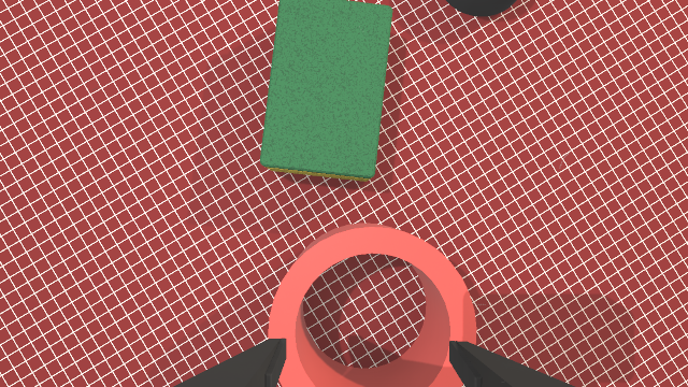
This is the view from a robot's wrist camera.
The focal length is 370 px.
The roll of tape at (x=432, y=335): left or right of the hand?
Right.

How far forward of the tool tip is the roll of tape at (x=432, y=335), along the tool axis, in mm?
56 millimetres.

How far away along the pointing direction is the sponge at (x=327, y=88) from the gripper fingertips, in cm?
5.2 centimetres.

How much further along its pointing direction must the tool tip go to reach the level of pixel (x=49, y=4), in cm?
7.8 centimetres.

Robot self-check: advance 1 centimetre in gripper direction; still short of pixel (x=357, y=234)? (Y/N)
Y.

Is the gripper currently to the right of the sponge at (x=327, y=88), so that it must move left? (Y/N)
Y.

